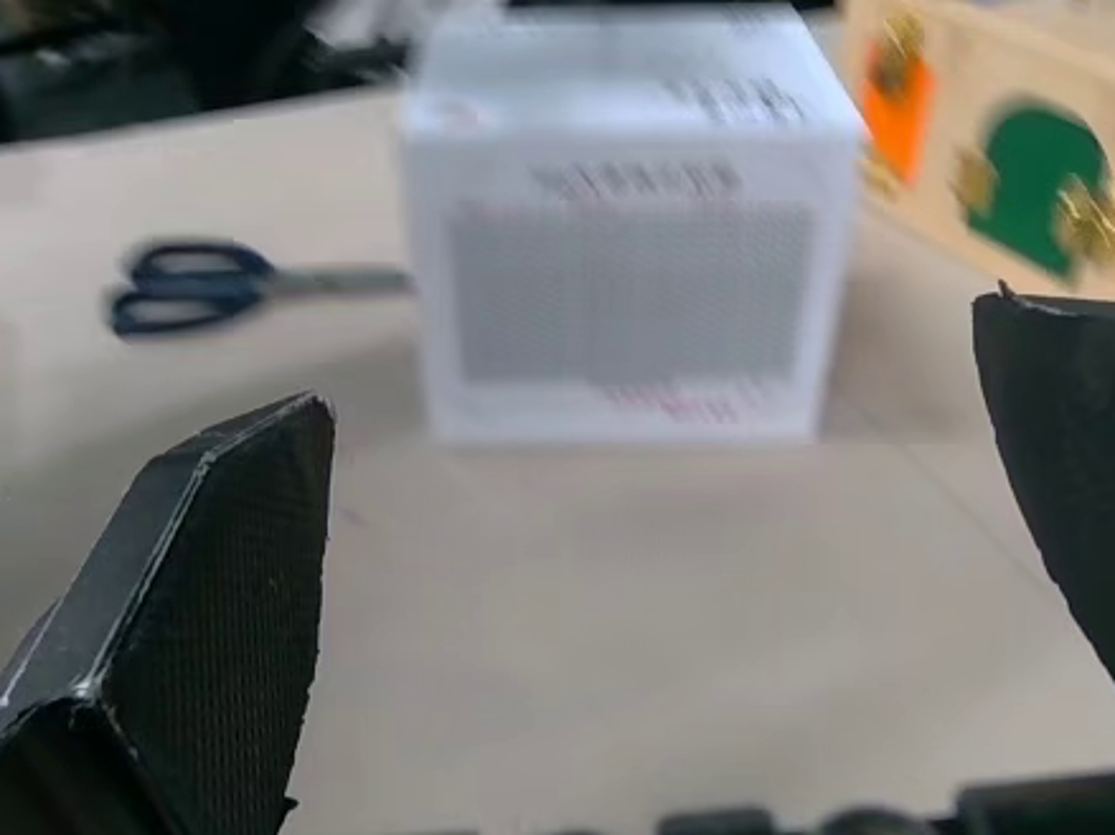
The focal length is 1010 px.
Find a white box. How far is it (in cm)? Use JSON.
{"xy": [636, 176], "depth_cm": 35.0}
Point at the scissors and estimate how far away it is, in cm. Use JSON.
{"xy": [189, 285], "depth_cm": 49.3}
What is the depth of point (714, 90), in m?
0.369
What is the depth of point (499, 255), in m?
0.370
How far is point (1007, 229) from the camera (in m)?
0.483
